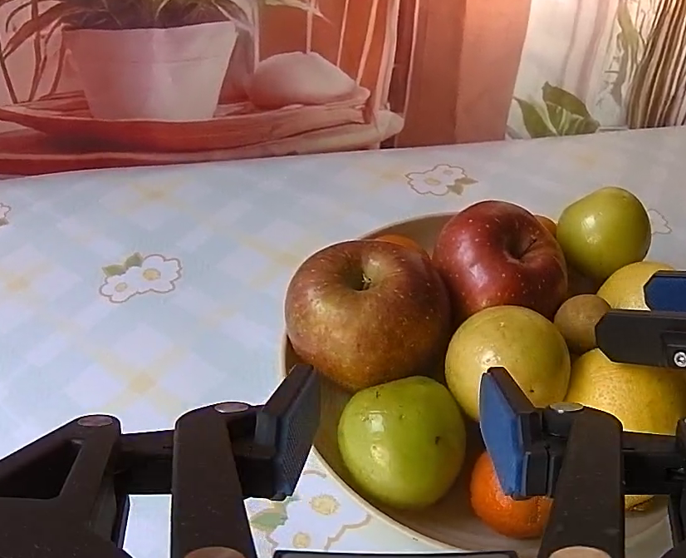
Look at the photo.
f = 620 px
Guess how far the surface at (199,32) is from the lens. Tell me briefly. 17.6 inches from the camera.
Please report the distance between the lens and the surface at (330,348). Answer in a sentence. The camera is 9.1 inches from the surface at (330,348).
Determine whether the surface at (641,81) is located at a distance greater than 40 inches from the camera. Yes or no? no
Which would the camera see as farther away: the surface at (519,246) or the surface at (34,20)? Answer in a sentence. That would be the surface at (34,20).
